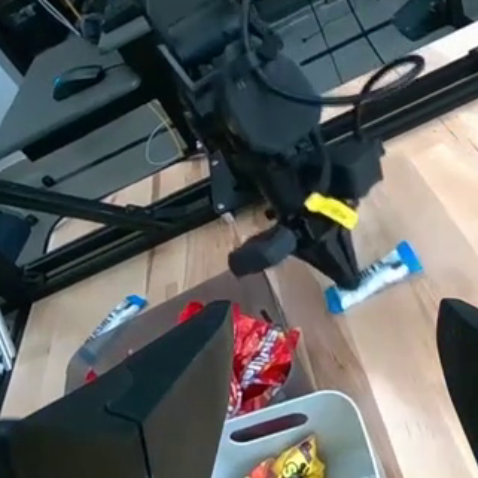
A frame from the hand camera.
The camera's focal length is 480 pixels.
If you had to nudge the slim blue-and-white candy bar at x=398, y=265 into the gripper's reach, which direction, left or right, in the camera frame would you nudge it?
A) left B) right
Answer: A)
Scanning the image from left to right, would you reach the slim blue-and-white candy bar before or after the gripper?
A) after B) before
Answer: A)
